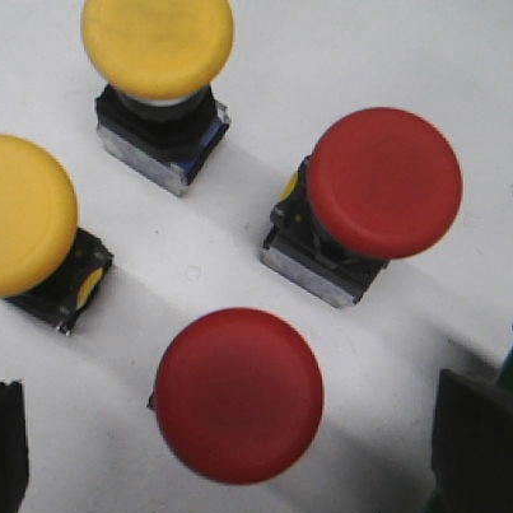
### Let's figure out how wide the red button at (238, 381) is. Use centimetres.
3.8 cm.

